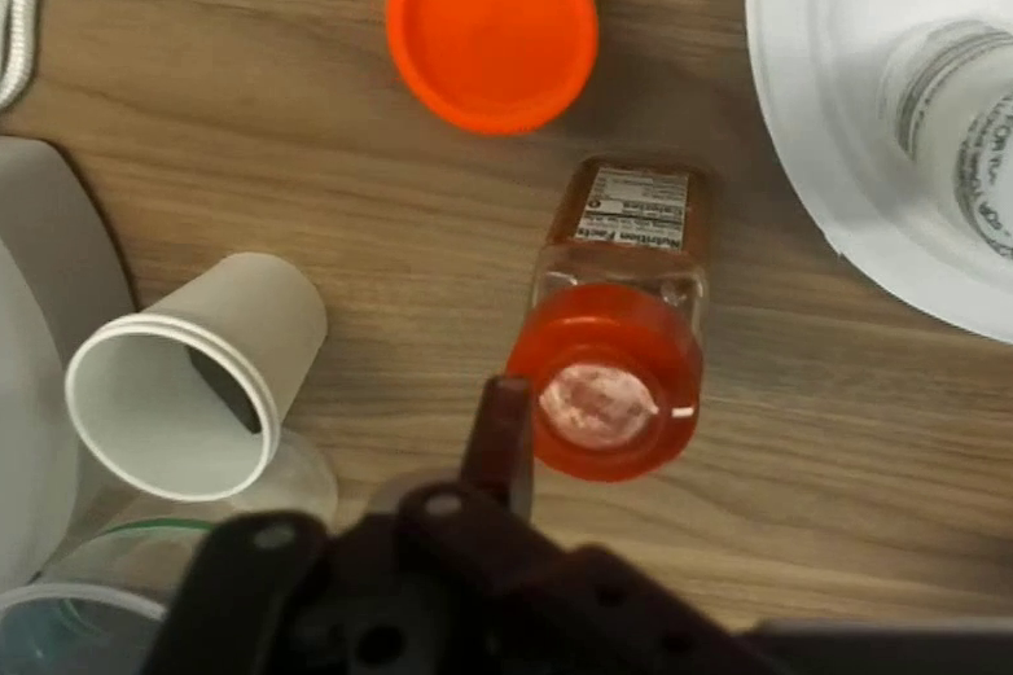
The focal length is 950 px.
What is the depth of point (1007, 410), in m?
0.316
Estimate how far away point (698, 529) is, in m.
0.354
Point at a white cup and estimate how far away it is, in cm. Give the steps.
Position in the image: (183, 438)
Opposite edges: (163, 299), (260, 475)
Apparent size = √((260 - 163)² + (475 - 299)²) = 201 px
Physical size ≈ 5.8 cm
Depth = focal length · physical size / apparent size = 950 · 5.8 / 201 = 27.4 cm
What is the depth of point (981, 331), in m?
0.285
